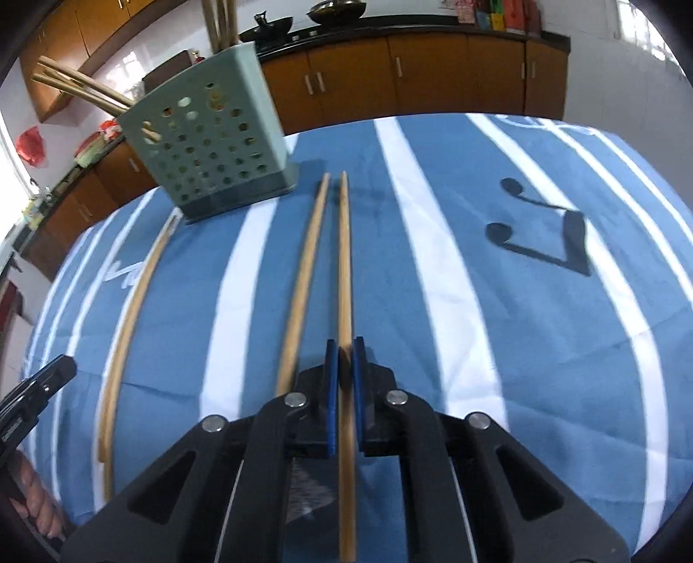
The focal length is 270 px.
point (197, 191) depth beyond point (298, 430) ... 15.0 cm
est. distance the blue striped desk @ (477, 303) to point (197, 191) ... 25.3 cm
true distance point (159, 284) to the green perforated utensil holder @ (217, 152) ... 12.9 cm
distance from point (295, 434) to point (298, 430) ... 0.2 cm
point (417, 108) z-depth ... 114.2 cm
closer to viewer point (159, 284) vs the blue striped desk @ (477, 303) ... the blue striped desk @ (477, 303)
